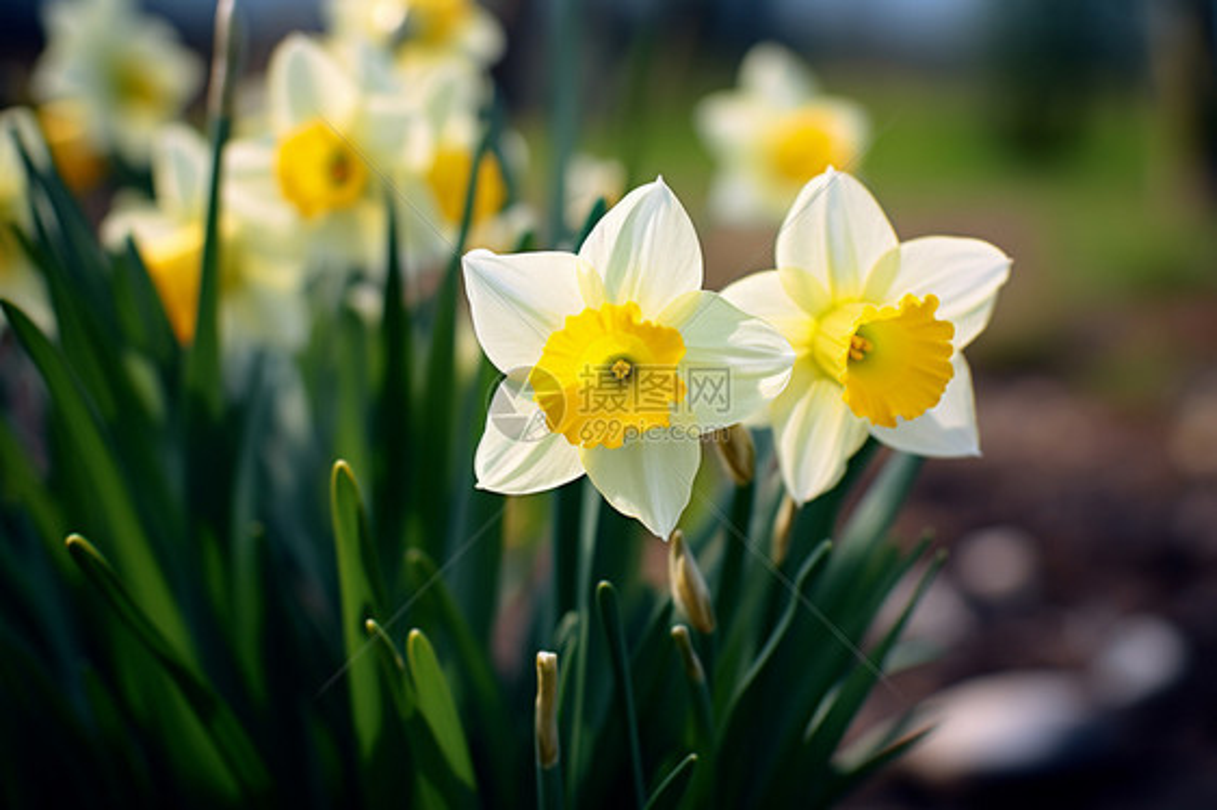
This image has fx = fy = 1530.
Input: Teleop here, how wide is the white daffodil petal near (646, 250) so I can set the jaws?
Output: 2.8 centimetres
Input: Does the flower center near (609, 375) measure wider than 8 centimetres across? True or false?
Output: false
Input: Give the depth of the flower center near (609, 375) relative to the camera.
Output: 36.7 centimetres
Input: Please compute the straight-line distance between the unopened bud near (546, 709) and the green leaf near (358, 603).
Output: 6.5 centimetres
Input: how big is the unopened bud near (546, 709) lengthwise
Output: 2.7 centimetres
